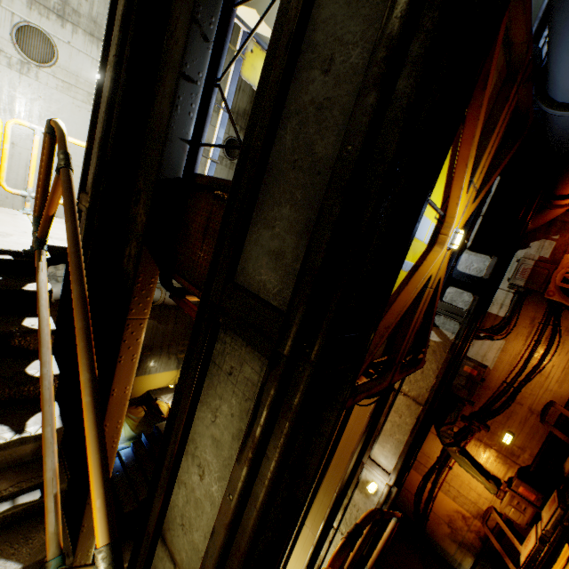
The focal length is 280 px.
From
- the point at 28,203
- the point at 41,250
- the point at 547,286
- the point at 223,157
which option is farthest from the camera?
the point at 223,157

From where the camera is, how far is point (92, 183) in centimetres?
299

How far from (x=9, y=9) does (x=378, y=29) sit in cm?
956

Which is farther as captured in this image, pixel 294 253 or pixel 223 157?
pixel 223 157

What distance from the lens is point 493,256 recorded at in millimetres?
3977

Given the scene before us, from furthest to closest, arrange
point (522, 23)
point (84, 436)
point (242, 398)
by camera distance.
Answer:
point (84, 436), point (522, 23), point (242, 398)

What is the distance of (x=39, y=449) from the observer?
2.21 m

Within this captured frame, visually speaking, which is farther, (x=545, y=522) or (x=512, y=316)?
(x=512, y=316)

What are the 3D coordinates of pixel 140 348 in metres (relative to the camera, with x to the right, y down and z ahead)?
(-1.71, 0.75, 3.37)

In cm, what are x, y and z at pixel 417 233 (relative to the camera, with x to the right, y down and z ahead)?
(116, -45, 249)

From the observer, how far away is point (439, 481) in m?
6.54

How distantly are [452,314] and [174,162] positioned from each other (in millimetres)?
4244

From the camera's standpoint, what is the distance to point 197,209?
292cm

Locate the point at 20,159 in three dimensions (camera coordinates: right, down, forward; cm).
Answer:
(-656, -310, 706)

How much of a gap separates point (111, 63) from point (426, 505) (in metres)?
9.75

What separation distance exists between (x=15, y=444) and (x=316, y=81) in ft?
9.89

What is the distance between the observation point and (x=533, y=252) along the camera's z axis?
571 cm

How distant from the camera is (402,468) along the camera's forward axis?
4664 mm

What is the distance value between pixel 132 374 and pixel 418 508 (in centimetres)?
732

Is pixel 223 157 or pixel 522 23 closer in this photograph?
pixel 522 23

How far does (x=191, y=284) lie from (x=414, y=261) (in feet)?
7.20

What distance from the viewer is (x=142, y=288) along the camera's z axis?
3119 mm

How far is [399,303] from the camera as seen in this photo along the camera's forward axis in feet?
8.14
